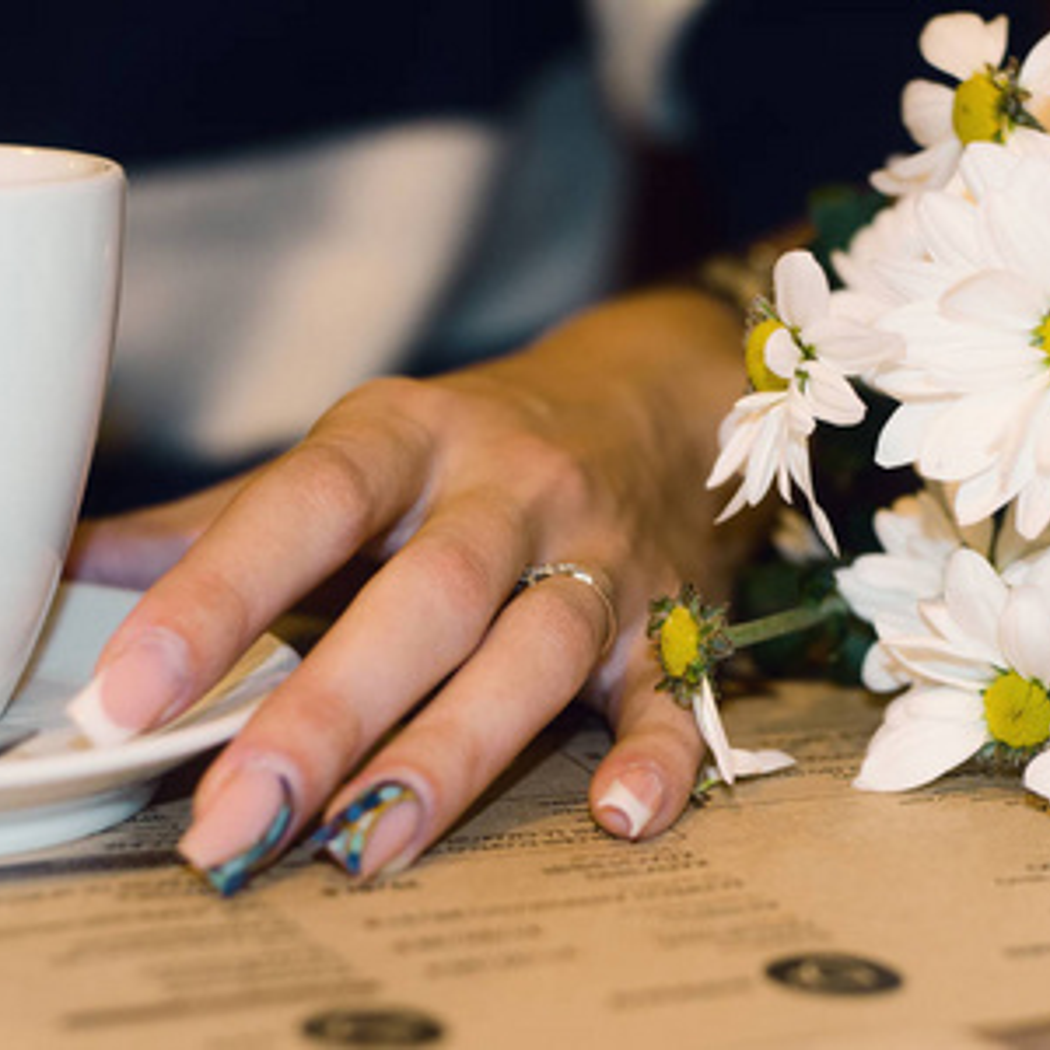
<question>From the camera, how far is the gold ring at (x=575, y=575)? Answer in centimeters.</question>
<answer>51.5 centimeters</answer>
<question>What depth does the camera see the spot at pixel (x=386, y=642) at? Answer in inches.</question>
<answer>18.1 inches</answer>
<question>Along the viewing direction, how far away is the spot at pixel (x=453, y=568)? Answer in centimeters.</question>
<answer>47.9 centimeters</answer>
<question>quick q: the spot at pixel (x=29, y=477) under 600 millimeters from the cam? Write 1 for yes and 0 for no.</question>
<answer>1</answer>
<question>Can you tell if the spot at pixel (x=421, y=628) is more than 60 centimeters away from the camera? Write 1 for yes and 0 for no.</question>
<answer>0</answer>
